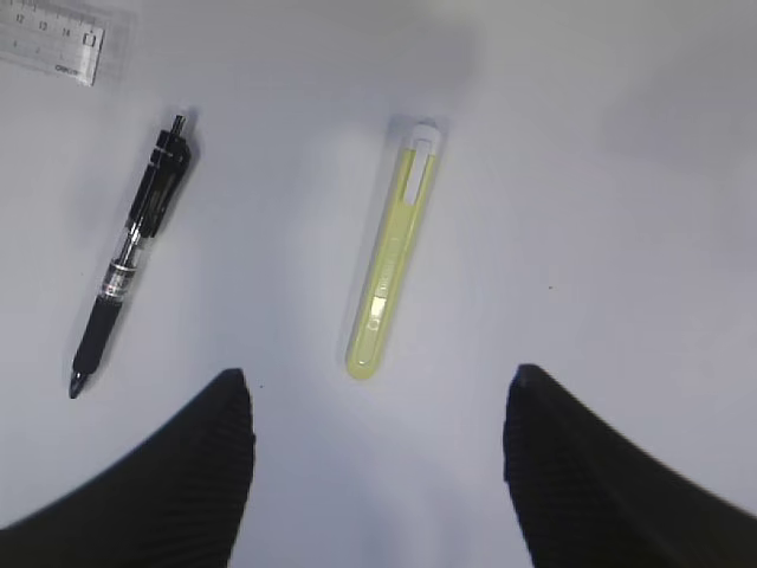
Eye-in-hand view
Where does the ruler sit laterally compared with the fingertips? Reply in plain English.
Maybe 0.137m left.

In the wrist camera, up or down from the end effector centerline, how far is the yellow-green knife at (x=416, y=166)? Reply in plain English.
Estimate: 0.003m up.

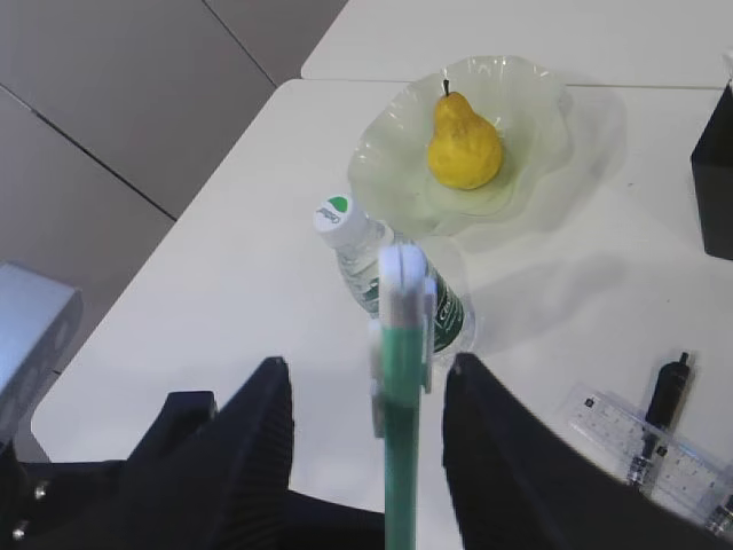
Where does the pear sit laterally compared with the fingertips? Reply in plain English.
Maybe 0.099m right.

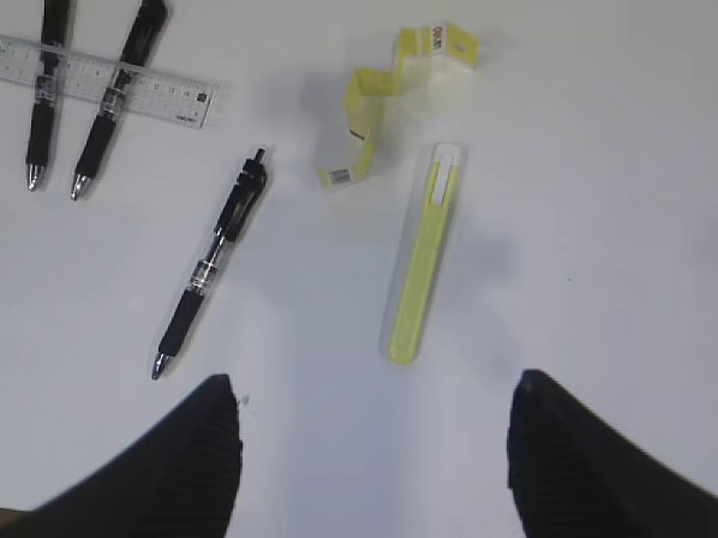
Where does the pen at (x=251, y=183) sit laterally compared with the fingertips? Reply in plain English.
Maybe 0.065m left.

